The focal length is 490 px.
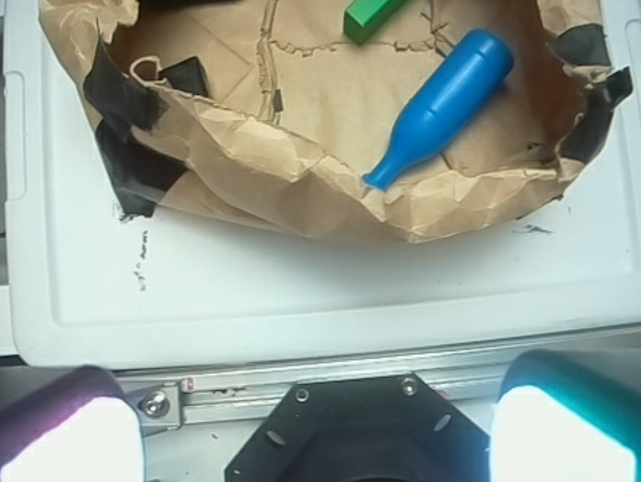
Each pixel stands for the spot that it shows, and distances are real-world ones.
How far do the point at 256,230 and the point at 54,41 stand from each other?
145mm

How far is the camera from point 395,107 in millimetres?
302

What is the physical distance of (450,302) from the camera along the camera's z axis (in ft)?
0.954

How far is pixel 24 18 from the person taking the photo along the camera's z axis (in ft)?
0.983

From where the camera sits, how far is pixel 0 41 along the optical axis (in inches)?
12.15

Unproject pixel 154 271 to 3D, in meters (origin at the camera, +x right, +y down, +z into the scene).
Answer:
(-0.101, 0.019, 0.291)

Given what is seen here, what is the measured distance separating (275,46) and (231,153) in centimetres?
14.9

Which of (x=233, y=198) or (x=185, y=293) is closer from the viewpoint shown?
(x=233, y=198)

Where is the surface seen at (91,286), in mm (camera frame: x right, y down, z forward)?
(-141, 28, 290)

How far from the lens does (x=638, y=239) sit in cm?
29.7

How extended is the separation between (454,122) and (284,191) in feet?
0.450

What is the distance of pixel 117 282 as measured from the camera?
0.952ft

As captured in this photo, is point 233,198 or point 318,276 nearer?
point 233,198

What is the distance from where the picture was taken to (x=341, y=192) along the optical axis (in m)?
0.178

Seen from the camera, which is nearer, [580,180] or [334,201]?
[334,201]

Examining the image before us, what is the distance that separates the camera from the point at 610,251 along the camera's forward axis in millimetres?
296

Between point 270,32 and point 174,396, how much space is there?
0.760 feet

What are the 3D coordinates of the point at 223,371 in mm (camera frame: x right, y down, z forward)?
(-58, 79, 290)

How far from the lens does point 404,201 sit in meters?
0.181

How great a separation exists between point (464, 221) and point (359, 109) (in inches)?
5.41

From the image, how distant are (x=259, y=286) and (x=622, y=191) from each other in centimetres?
23.3
